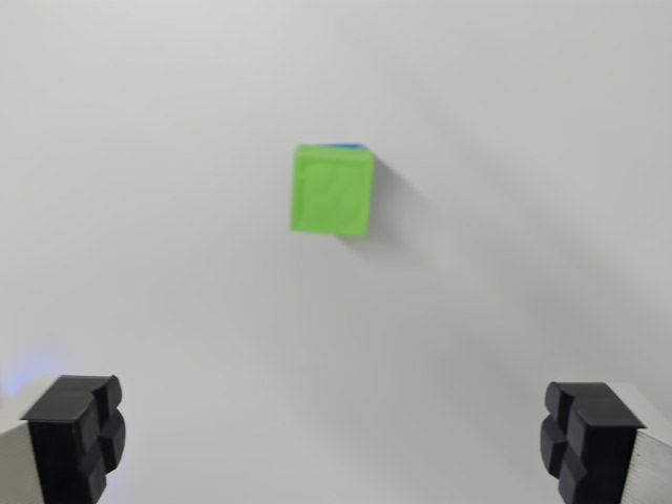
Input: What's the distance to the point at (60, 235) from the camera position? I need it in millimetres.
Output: 470 millimetres.
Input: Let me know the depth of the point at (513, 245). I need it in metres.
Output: 0.479 metres.
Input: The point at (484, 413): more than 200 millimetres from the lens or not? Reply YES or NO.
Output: YES.
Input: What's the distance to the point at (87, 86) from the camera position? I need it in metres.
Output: 0.438 metres.
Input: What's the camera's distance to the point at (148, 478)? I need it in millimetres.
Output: 538 millimetres.
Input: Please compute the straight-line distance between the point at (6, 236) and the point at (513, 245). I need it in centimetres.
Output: 44.9 centimetres.
